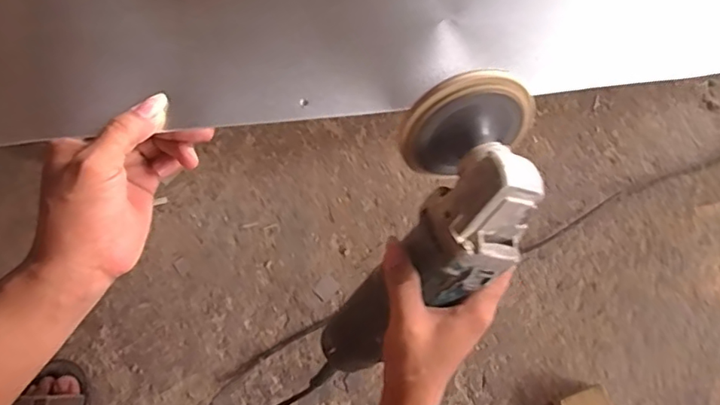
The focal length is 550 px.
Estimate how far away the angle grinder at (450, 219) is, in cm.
42.6
